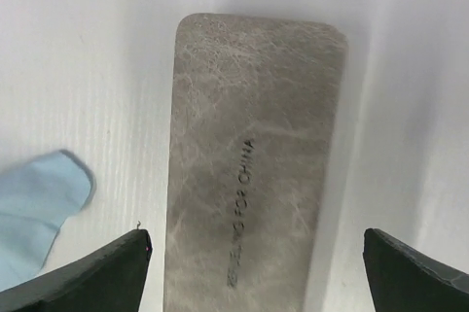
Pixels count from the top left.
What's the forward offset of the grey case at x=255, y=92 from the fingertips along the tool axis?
about 40mm
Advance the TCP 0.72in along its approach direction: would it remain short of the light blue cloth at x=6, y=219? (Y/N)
Y
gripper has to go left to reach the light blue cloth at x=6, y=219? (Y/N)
Y
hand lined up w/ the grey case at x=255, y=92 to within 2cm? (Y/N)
N
